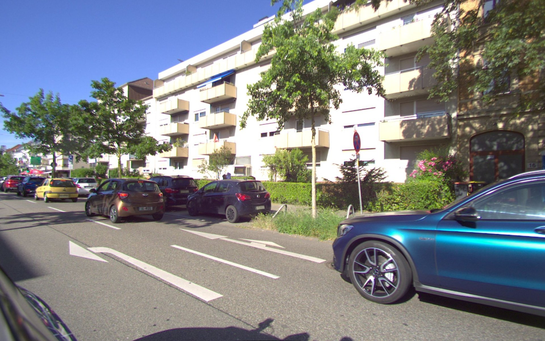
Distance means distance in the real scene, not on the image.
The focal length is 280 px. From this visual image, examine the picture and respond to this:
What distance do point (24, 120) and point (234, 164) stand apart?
73.4ft

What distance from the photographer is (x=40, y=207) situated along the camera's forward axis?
575 inches

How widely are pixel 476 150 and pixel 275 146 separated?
12953 millimetres

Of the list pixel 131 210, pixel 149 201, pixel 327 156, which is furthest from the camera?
pixel 327 156

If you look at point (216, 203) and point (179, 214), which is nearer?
point (216, 203)

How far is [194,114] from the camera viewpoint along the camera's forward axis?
33.0 m

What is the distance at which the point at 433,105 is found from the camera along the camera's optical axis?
1681cm

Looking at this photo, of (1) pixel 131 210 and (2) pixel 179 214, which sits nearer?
(1) pixel 131 210

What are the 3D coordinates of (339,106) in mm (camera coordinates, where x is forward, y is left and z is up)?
(8448, -2131, 1836)

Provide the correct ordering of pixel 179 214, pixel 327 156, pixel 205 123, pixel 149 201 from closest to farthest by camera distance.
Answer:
1. pixel 149 201
2. pixel 179 214
3. pixel 327 156
4. pixel 205 123

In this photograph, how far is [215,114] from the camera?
30.5 meters

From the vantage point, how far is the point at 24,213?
11389mm

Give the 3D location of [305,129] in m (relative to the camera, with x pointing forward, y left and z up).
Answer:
(22.66, -2.98, 3.12)

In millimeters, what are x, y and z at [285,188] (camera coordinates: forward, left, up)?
(14523, -871, -939)

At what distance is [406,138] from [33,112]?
3473 centimetres

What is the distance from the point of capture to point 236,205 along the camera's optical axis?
9.61m

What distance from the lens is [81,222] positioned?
944cm

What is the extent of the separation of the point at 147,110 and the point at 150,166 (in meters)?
23.2

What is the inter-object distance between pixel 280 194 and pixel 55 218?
370 inches

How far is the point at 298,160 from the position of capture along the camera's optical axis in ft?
66.1

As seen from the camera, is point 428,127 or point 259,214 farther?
point 428,127

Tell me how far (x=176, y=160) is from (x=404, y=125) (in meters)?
27.2

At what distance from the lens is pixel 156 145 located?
17.0 m
